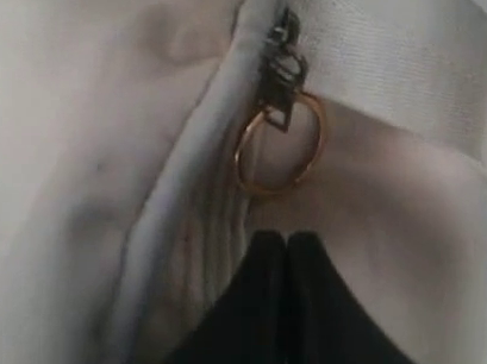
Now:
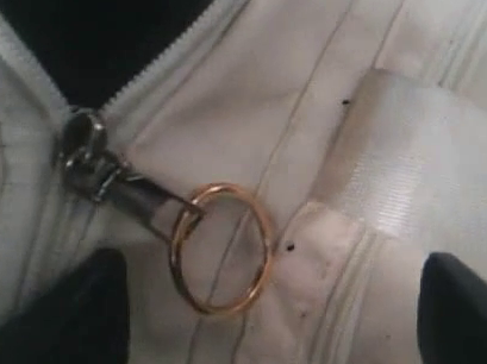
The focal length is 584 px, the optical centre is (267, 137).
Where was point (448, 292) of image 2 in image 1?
on the gripper
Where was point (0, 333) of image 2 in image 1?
on the gripper
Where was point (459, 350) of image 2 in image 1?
on the gripper
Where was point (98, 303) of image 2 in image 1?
on the gripper
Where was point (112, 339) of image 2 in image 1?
on the gripper
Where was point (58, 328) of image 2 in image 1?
on the gripper
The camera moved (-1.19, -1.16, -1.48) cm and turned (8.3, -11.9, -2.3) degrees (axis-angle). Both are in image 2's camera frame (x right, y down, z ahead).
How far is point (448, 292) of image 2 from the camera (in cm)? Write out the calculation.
Same point in image 1: it moves with the camera, so can't triangulate
Estimated depth ≈ 10.2 cm
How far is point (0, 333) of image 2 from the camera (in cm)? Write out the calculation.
Same point in image 1: it moves with the camera, so can't triangulate
Estimated depth ≈ 8.5 cm
